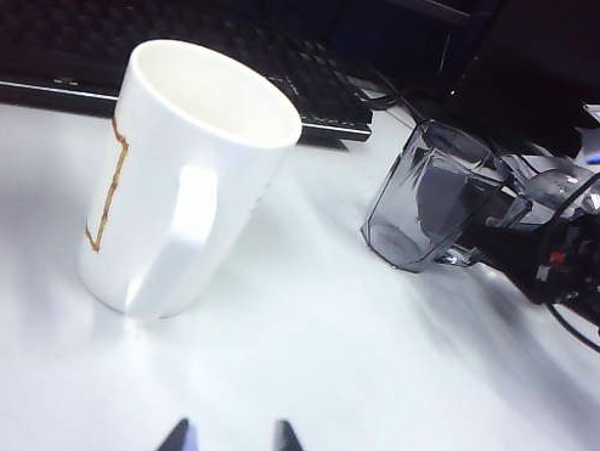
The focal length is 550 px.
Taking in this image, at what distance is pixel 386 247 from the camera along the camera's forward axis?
0.438 meters

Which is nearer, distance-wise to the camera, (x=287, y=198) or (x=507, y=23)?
(x=287, y=198)

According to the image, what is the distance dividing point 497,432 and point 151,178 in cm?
26.7

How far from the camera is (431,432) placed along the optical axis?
326 millimetres

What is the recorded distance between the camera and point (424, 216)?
40.7 centimetres

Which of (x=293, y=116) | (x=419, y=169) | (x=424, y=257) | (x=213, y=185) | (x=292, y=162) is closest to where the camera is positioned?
(x=213, y=185)

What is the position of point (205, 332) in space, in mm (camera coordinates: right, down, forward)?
(-51, 58, 302)

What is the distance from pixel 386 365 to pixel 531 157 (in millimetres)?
526

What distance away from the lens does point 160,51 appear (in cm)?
25.3

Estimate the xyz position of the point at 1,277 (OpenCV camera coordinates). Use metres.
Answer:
(-0.145, 0.025, 0.268)

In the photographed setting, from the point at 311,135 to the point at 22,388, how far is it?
36.3 cm

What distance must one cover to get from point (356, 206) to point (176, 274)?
285 millimetres

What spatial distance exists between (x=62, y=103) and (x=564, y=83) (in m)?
0.647

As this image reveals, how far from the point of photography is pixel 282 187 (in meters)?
0.458

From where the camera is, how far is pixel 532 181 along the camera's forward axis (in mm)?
505

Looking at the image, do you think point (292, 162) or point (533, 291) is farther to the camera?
point (292, 162)

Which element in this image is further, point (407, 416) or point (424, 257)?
point (424, 257)

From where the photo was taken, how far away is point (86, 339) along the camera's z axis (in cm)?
26.4

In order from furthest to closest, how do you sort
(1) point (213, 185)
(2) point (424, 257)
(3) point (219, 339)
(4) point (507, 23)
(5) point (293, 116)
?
(4) point (507, 23) → (2) point (424, 257) → (3) point (219, 339) → (5) point (293, 116) → (1) point (213, 185)

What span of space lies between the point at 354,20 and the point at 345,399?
1.746ft

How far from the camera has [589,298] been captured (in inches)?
15.21

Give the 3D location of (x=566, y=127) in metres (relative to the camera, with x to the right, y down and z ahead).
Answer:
(0.383, -0.142, 0.802)

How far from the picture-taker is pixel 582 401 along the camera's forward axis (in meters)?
0.423
